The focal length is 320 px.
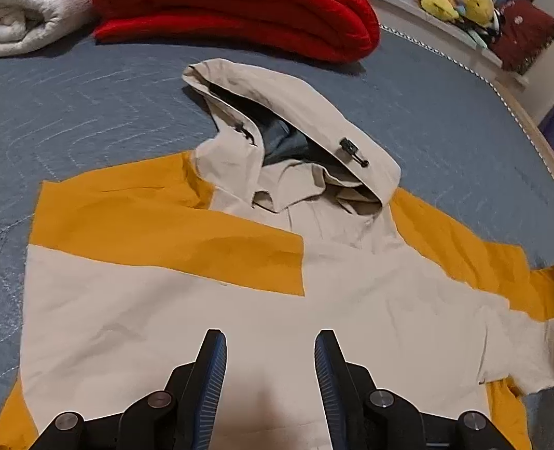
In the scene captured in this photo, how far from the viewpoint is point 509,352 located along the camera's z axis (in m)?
0.32

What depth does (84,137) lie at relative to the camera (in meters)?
0.35

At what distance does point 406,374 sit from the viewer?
11.06 inches

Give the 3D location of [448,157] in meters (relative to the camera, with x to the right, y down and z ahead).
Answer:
(0.336, -0.138, 0.555)

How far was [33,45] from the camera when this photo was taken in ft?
1.35

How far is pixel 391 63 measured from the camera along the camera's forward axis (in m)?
0.76

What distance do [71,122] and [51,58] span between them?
248 millimetres

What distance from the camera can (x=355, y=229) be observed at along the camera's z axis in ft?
1.13

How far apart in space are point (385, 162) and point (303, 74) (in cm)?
32.5

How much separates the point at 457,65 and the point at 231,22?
98.6 centimetres

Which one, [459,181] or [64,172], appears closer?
[64,172]

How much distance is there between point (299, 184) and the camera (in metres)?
0.36

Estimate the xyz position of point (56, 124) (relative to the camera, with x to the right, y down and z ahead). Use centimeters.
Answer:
(-30.4, -14.8, 35.1)

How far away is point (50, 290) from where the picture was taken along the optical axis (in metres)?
0.22

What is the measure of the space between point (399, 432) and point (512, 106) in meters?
1.40

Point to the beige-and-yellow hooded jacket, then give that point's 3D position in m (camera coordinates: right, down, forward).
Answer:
(252, 296), at (-0.022, 0.063, 0.275)

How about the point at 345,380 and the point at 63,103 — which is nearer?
the point at 345,380

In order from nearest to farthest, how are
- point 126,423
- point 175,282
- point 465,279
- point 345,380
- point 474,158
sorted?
point 126,423
point 345,380
point 175,282
point 465,279
point 474,158
